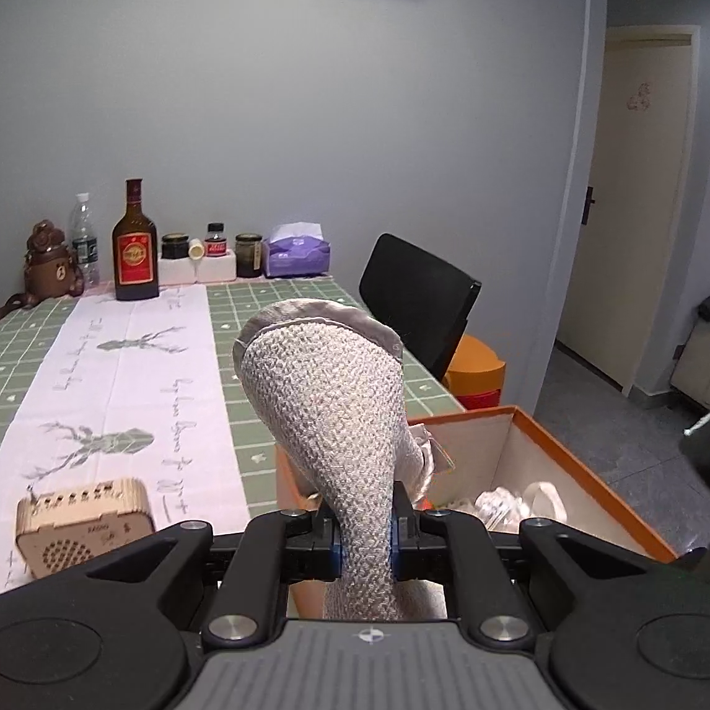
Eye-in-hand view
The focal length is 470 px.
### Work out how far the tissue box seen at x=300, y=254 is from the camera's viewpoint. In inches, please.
41.0 inches

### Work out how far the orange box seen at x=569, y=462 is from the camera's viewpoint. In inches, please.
13.2 inches

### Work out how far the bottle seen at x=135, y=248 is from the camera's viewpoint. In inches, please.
32.2 inches

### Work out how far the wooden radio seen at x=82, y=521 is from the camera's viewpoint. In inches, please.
10.7 inches

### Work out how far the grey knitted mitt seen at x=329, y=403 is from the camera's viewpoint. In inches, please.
4.5 inches

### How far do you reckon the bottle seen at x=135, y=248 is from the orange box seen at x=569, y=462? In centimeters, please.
85.3 centimeters

